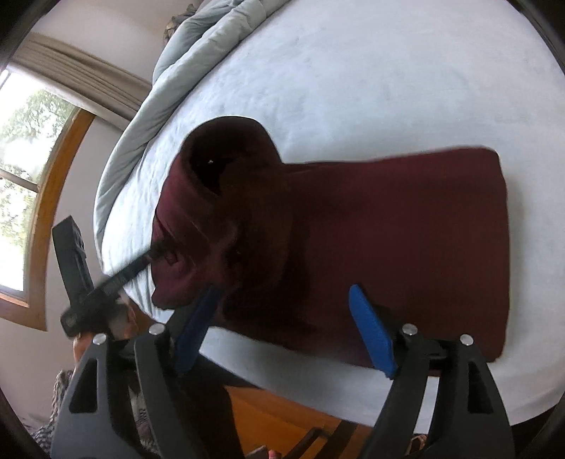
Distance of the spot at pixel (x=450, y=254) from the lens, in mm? Its depth is about 127 mm.
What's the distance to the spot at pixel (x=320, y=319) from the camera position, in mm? The depth is 173 mm.
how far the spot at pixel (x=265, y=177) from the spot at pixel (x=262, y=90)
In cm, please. Roughly 29.0 cm in a straight line.
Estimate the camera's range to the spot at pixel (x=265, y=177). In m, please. About 0.180 m.
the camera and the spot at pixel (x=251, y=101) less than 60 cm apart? yes
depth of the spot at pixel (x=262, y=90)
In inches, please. Looks like 14.0 in.
